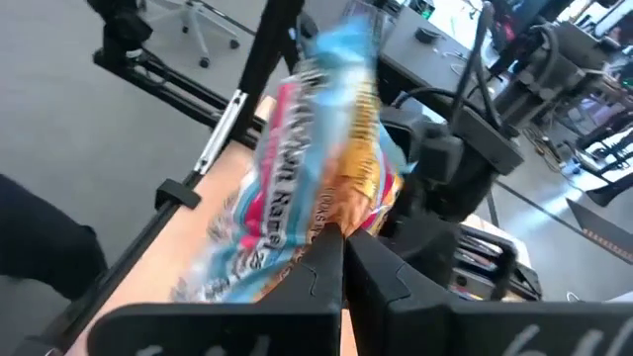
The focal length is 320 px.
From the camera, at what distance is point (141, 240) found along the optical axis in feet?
1.383

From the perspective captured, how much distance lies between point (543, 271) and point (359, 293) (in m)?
2.829

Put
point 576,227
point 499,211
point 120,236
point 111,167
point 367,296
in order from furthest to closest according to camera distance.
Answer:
point 576,227 > point 499,211 > point 111,167 > point 120,236 > point 367,296

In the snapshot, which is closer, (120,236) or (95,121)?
(120,236)

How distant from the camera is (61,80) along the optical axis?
4.948 ft

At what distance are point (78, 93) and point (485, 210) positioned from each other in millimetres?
2732

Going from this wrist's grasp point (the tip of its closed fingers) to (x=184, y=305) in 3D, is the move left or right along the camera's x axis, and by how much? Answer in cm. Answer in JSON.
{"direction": "left", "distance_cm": 2.5}

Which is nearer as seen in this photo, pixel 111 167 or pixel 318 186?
pixel 318 186

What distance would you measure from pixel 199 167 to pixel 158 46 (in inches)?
67.67

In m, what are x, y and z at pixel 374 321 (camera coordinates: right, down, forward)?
(0.013, 0.031, 0.070)

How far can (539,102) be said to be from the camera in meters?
0.322

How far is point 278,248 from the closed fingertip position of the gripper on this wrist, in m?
0.024

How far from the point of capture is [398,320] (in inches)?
2.21

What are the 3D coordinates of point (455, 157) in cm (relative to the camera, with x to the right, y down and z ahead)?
(9.4, -1.5, 21.2)

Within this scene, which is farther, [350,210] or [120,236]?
[120,236]

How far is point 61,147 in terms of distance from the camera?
4.278ft

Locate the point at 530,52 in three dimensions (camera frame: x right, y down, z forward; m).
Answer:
(0.239, -0.141, 0.352)

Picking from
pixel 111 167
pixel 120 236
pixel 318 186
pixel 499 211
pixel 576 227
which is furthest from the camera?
pixel 576 227

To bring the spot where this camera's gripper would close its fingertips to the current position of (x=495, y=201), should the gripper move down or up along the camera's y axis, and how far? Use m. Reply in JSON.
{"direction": "down", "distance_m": 0.158}

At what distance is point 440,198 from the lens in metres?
0.268

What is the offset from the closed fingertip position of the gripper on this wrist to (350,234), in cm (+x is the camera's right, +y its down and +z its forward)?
(0.0, -0.2, -1.2)

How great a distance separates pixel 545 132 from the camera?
4094 mm

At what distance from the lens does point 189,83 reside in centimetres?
61.7

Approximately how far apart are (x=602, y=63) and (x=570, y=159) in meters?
4.422

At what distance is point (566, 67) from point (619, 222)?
4.426 metres

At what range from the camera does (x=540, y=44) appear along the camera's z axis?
1.158 ft

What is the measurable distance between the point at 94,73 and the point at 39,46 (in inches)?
10.80
